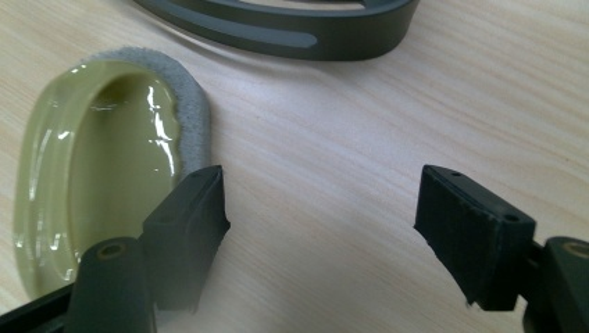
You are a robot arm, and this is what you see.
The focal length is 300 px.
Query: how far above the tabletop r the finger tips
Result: 4.3 centimetres.
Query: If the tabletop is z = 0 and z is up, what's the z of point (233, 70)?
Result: 0.0 centimetres.
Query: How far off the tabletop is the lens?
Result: 15.6 centimetres.
